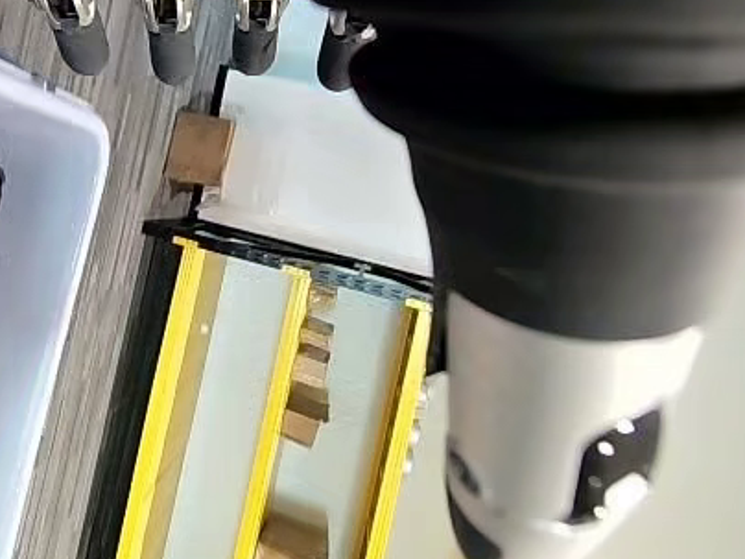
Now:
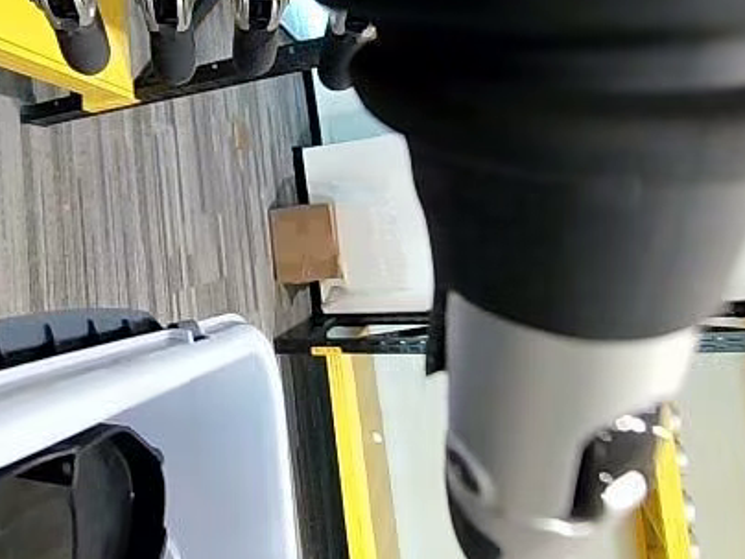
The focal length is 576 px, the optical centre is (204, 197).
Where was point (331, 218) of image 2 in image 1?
[228, 135]
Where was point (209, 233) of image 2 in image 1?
[114, 106]
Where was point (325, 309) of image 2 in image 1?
[199, 212]
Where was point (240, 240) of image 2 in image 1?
[141, 125]
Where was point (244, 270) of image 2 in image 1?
[136, 154]
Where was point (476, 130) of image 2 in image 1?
on the gripper
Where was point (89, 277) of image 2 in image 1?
out of view
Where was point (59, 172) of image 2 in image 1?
out of view
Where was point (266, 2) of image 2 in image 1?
on the gripper
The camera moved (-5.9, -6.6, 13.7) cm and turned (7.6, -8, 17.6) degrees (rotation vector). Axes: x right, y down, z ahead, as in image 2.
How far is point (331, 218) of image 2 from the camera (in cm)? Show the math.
Match in image 1: (228, 135)
Lens distortion: small
Without the rotation = (228, 135) rotated by (-7.6, 8, -17.6) degrees = (300, 193)
Shift in x = 300 - 331 = -31 px
Pixels from centre = 300 - 204 = 96 px
Depth = (focal length × move right - pixels from centre × move ahead) / shift = (576 × (-5.9) - 96 × 13.7) / (-31) = (-3398.4 - 1315.2) / (-31) = -4713.6 / (-31) = 152.1 cm
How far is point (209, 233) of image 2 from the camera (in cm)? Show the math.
Match in image 1: (114, 106)
Lens distortion: small
Without the rotation = (114, 106) rotated by (-7.6, 8, -17.6) degrees = (183, 201)
Shift in y = 201 - 233 = -32 px
Pixels from centre = 201 - 197 = 4 px
Depth = (focal length × move down - pixels from centre × move ahead) / shift = (576 × (-6.6) - 4 × 13.7) / (-32) = (-3801.6 - 54.8) / (-32) = -3856.4 / (-32) = 120.5 cm
